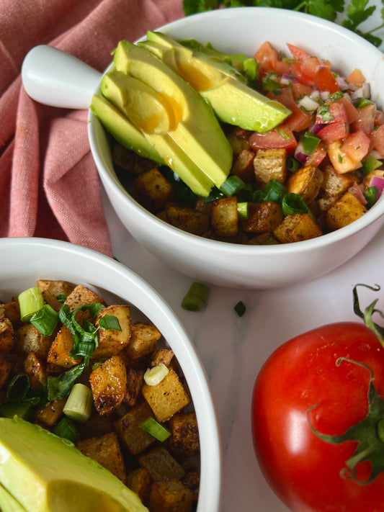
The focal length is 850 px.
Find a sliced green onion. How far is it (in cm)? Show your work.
Location: (78, 403)
Edge pixels: (76, 420), (82, 384)
Apparent size = √((82 - 76)² + (420 - 384)²) = 36 px
Physical size ≈ 1.6 cm
Distance = focal length × physical size / apparent size = 850 × 1.6 / 36 = 37.8 cm
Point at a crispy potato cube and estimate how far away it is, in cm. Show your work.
Location: (109, 384)
Edge pixels: (103, 415), (114, 356)
Apparent size = √((114 - 103)² + (415 - 356)²) = 60 px
Physical size ≈ 2.6 cm
Distance = focal length × physical size / apparent size = 850 × 2.6 / 60 = 36.8 cm
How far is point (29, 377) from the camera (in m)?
0.382
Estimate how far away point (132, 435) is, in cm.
37.5
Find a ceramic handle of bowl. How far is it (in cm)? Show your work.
Location: (58, 78)
Edge pixels: (23, 63), (94, 92)
Apparent size = √((94 - 23)² + (92 - 63)²) = 77 px
Physical size ≈ 4.0 cm
Distance = focal length × physical size / apparent size = 850 × 4.0 / 77 = 44.2 cm
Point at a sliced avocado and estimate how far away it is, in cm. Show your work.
Location: (184, 109)
Edge pixels: (127, 41), (228, 173)
Apparent size = √((228 - 127)² + (173 - 41)²) = 166 px
Physical size ≈ 7.8 cm
Distance = focal length × physical size / apparent size = 850 × 7.8 / 166 = 39.9 cm
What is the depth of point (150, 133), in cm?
40.9
